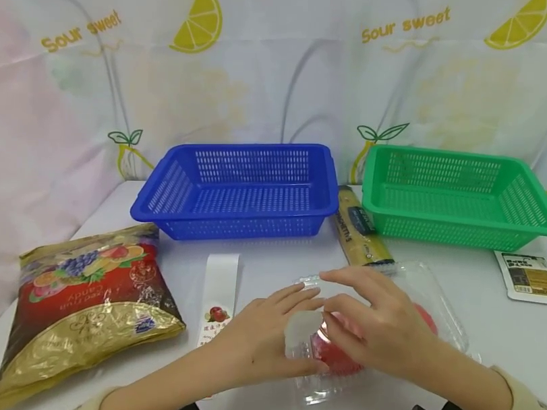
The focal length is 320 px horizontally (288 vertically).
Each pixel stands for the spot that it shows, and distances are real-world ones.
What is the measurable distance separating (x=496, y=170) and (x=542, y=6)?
329 mm

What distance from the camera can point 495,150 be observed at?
616mm

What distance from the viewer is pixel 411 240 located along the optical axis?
576mm

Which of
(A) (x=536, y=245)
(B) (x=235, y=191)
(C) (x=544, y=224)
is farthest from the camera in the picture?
(B) (x=235, y=191)

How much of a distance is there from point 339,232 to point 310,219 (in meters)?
0.063

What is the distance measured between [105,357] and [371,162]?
533mm

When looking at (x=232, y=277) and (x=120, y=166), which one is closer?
(x=232, y=277)

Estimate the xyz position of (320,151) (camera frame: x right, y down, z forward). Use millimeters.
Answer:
(103, -130, 685)

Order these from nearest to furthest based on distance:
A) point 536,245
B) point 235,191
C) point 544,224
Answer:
point 544,224 < point 536,245 < point 235,191

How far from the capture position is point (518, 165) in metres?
0.583

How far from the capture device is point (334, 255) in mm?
579

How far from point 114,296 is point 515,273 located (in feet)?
2.038

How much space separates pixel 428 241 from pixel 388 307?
14.10 inches

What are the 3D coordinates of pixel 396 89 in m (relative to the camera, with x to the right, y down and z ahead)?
(0.243, -0.257, 0.599)

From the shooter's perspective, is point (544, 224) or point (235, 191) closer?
point (544, 224)

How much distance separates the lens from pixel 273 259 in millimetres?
582

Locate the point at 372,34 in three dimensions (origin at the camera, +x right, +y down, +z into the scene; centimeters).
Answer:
(17.5, -34.0, 54.7)

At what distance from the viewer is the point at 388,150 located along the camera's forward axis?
0.664m

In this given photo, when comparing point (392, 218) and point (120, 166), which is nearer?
point (392, 218)

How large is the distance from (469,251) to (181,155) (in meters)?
0.616

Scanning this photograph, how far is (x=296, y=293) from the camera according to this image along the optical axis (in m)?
0.379

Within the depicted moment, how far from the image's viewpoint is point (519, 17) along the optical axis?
0.477 metres

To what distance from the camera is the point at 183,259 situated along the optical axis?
0.608 m
